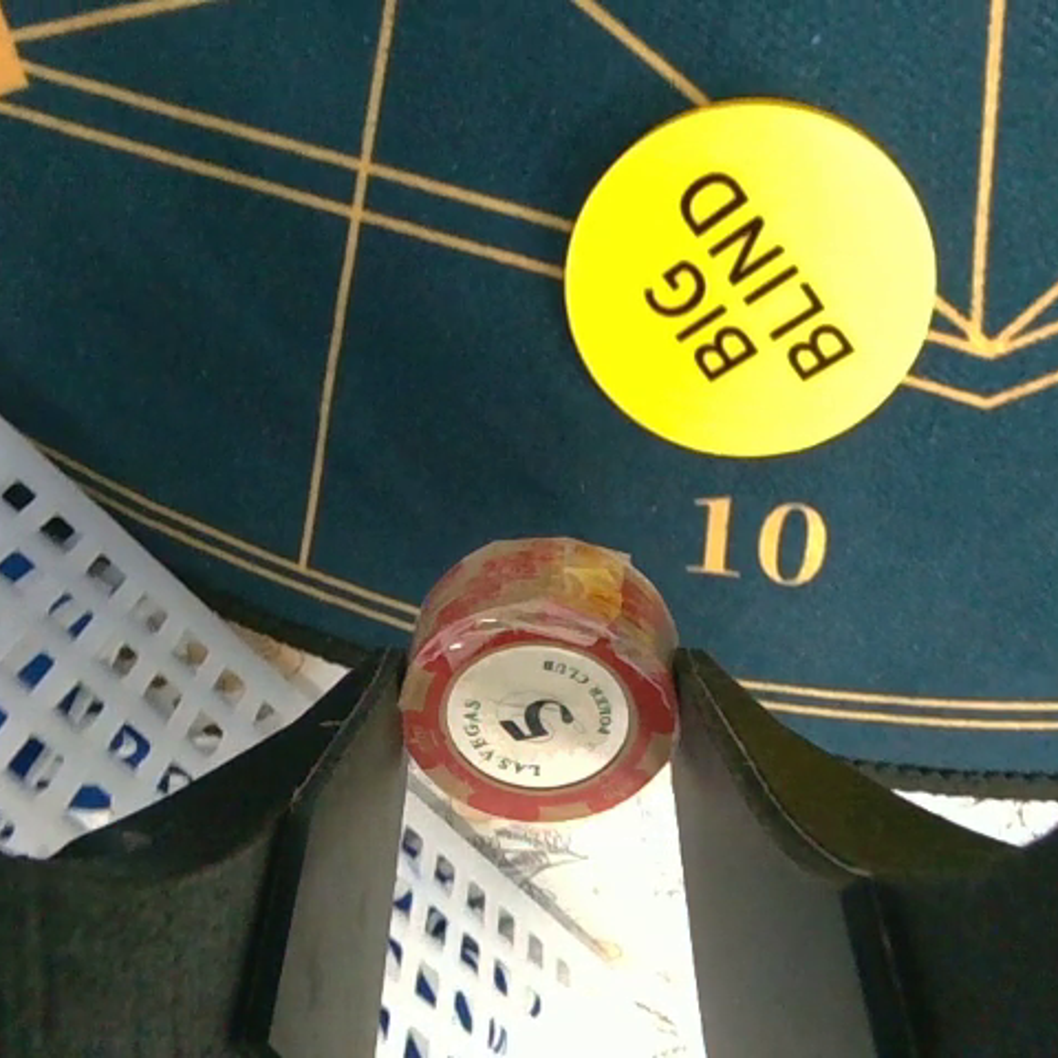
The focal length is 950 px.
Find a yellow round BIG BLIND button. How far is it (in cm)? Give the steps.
Position in the image: (748, 265)
Edges: (605, 389), (896, 170)
Size in the image = sqrt((896 - 605)^2 + (389 - 170)^2) = 364 px
Real size: about 4.9 cm
Distance from the camera = focal length * real size / size in the image = 950 * 4.9 / 364 = 12.8 cm
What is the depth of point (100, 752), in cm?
15.5
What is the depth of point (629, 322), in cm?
13.7
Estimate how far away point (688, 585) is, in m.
0.169
